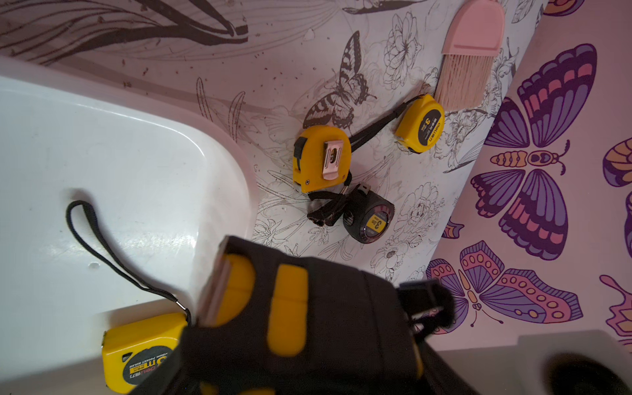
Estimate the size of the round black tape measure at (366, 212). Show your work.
True size ≈ 5.3 cm
Opposite edges: (351, 235), (379, 195)
Size in pixels = √((379 - 351)² + (235 - 195)²) = 49 px
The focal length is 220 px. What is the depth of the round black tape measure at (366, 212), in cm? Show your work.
Distance from the camera = focal length × true size / size in pixels = 220 × 5.3 / 49 = 23.8 cm
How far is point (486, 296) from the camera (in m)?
0.460
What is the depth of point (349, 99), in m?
0.216
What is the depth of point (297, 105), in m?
0.192
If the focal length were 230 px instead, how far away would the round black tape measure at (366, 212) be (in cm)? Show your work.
Distance from the camera = focal length × true size / size in pixels = 230 × 5.3 / 49 = 24.9 cm
